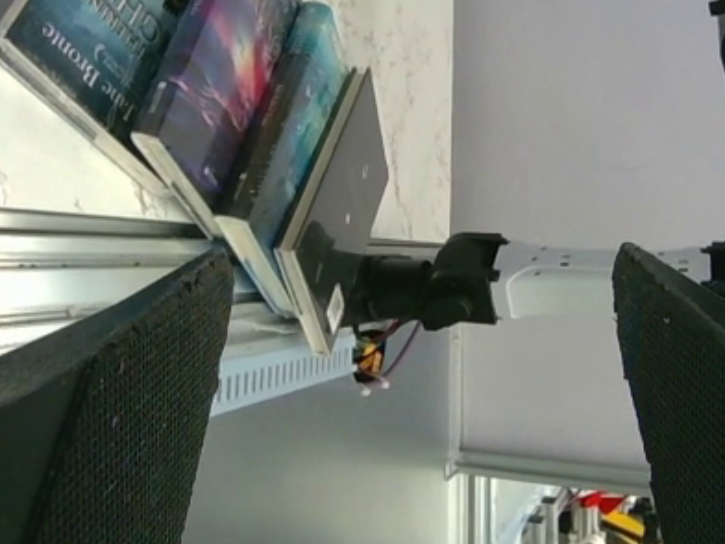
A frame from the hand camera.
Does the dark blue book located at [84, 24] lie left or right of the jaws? I'm going with left.
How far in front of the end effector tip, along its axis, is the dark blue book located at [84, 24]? Roughly 0.24 m.
